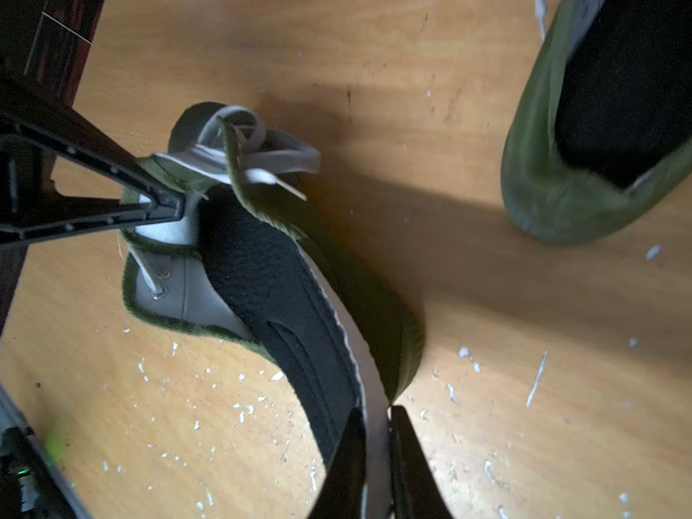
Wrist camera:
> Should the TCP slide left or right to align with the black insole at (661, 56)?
The answer is right.
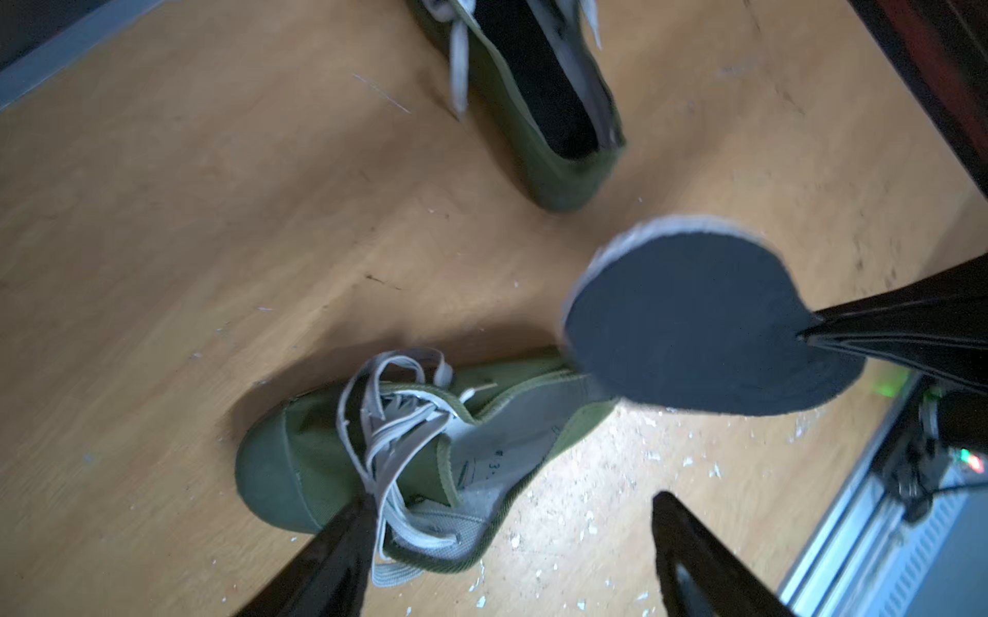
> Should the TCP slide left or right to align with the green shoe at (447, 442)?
The answer is left.
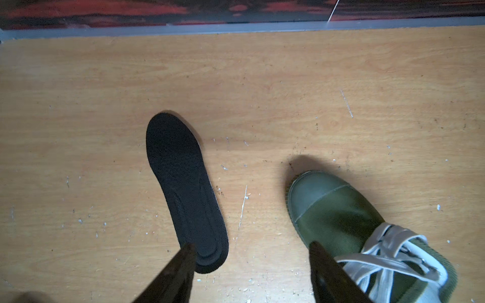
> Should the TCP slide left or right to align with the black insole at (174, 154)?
The answer is left.
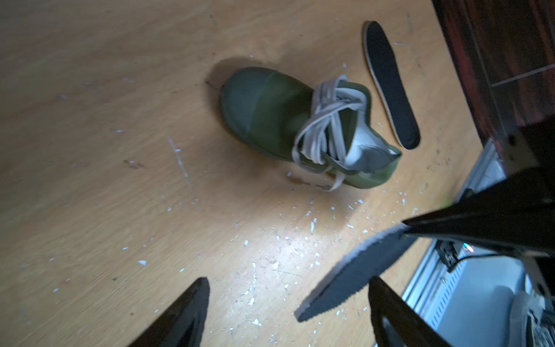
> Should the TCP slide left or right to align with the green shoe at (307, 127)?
The answer is right.
